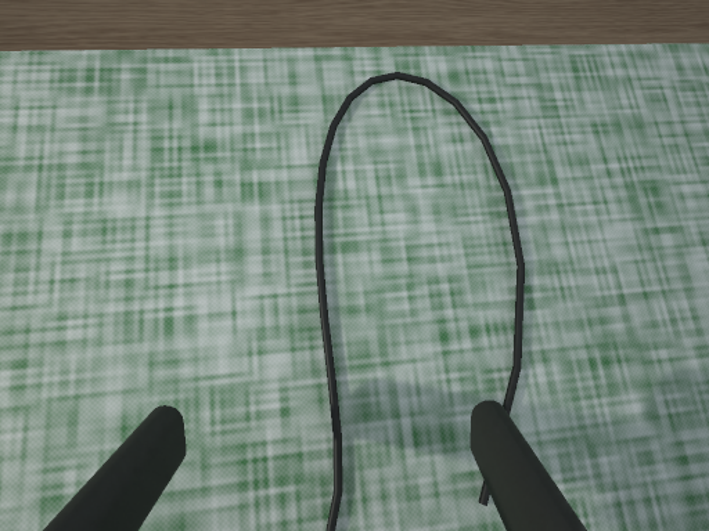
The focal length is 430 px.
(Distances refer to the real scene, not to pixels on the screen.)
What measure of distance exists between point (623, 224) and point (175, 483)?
0.23 m

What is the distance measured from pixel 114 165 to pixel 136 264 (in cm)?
4.7

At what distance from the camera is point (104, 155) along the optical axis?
0.19 meters

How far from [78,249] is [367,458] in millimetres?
146

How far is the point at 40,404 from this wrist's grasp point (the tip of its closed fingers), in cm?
11.4

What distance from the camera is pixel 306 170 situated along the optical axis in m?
0.20

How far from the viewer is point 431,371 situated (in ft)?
0.59

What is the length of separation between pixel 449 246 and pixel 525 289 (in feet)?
0.13

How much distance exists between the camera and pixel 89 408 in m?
0.16

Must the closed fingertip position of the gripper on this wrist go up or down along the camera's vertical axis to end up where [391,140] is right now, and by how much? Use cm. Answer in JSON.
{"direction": "up", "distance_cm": 11.1}

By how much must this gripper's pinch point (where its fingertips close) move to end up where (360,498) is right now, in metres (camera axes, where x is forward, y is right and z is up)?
(0.034, 0.011, -0.039)

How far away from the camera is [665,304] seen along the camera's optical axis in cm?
19.8

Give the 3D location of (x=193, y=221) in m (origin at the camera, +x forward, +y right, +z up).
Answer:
(0.184, -0.070, 0.019)

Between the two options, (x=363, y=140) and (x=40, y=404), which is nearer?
(x=40, y=404)

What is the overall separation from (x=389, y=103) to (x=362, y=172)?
0.04 metres

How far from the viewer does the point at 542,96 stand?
0.22 metres

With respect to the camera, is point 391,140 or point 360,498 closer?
point 360,498

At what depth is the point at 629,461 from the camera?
0.18 meters

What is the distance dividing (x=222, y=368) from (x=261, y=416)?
0.081ft

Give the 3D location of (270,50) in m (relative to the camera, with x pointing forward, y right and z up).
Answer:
(0.210, -0.041, 0.106)

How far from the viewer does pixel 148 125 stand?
0.634 feet

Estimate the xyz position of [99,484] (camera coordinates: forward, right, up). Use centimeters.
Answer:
(9.4, -5.6, -4.9)

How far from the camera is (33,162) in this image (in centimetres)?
18.3
